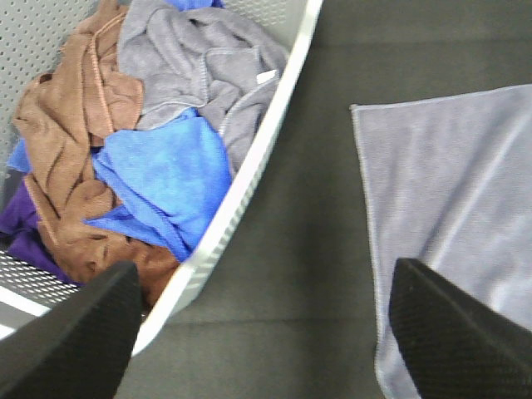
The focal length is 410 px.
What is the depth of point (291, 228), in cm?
46.2
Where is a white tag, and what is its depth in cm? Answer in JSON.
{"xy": [264, 76], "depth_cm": 43.5}
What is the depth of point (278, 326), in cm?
44.0
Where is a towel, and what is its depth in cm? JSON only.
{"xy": [169, 174], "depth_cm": 40.1}
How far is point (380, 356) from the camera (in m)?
0.43
